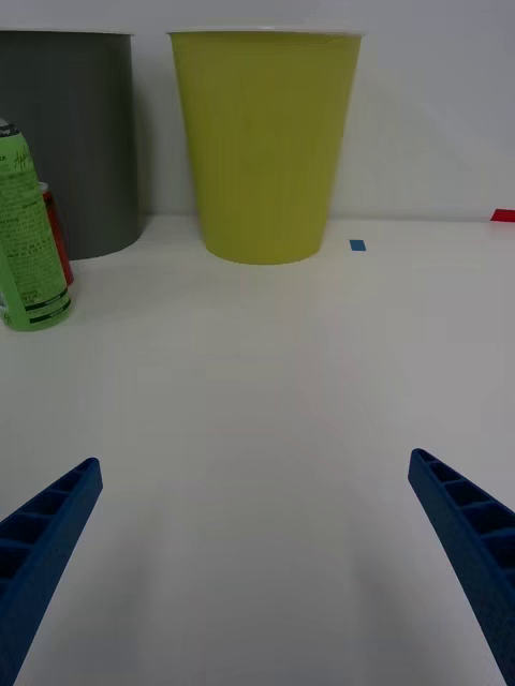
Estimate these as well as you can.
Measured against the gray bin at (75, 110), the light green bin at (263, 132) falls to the right in the image.
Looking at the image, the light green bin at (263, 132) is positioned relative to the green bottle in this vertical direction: up.
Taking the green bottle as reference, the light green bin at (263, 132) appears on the right side in the photo.
